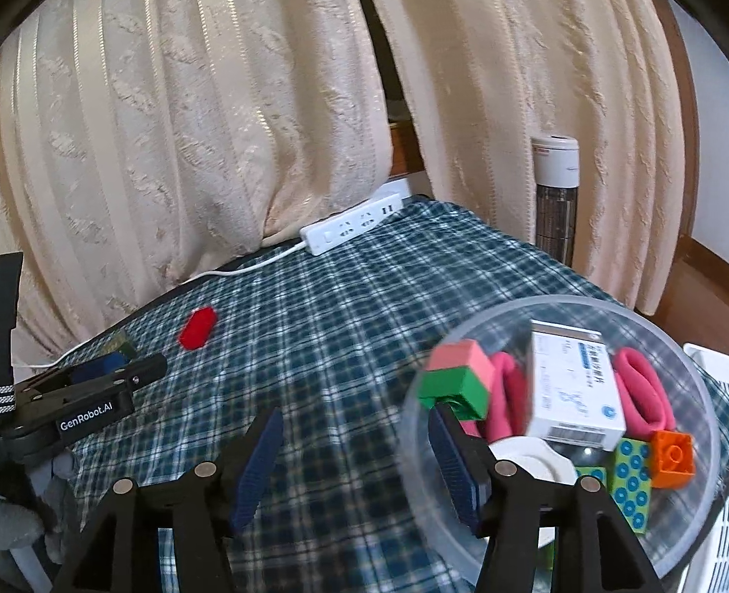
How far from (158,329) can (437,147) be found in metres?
0.609

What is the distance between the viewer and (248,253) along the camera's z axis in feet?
1.768

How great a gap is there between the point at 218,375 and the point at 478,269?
1.017 feet

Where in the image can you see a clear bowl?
(554,303)

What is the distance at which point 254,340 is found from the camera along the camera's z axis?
1.084ft

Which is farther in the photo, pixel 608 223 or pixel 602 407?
pixel 608 223

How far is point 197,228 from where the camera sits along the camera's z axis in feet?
1.542

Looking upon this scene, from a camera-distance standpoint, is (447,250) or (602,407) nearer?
(602,407)

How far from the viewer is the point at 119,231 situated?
44.8cm

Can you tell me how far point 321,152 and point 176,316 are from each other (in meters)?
0.360

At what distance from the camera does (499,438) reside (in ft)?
0.497

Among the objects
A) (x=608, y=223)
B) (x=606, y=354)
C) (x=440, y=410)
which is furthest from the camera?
(x=608, y=223)

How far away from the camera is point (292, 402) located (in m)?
0.242

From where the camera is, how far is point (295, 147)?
0.499 metres

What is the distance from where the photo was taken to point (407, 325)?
286mm

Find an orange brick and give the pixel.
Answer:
(673,459)

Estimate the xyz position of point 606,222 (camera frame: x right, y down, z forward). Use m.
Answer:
(0.696, -0.236, 0.662)

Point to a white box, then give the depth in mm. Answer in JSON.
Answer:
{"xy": [571, 392], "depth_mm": 145}

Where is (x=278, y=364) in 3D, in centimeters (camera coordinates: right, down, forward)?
(-8.3, 6.5, 28.2)

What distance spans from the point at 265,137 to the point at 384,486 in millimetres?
507
